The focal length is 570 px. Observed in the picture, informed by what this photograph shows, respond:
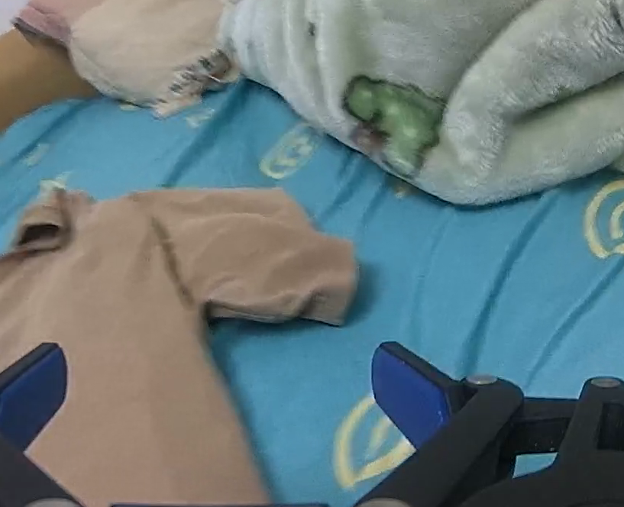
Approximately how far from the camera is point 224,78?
0.77 m

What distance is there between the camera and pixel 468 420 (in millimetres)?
84

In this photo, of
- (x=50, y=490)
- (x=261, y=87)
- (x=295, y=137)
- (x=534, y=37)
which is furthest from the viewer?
(x=261, y=87)

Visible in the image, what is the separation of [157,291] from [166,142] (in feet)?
1.01

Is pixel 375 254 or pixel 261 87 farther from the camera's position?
pixel 261 87

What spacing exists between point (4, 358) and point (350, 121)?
12.04 inches

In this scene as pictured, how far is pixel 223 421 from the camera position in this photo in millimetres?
277

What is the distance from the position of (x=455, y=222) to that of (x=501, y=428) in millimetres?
296

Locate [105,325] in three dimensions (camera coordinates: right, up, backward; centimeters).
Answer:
(-13.8, -5.0, -36.3)

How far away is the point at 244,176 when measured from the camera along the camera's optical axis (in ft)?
1.78

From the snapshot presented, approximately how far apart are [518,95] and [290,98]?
0.740 ft

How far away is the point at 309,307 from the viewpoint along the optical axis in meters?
0.34

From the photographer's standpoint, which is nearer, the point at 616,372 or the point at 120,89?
the point at 616,372

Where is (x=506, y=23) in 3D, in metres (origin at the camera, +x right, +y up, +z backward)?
(0.123, 0.136, -0.313)

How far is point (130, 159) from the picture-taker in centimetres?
62.8

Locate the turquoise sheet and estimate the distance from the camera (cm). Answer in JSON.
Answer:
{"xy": [477, 277], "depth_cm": 32.4}

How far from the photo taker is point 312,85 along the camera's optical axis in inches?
17.63

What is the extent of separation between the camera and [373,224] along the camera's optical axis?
40.4 centimetres

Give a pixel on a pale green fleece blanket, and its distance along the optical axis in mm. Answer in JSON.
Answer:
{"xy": [554, 33], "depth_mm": 293}
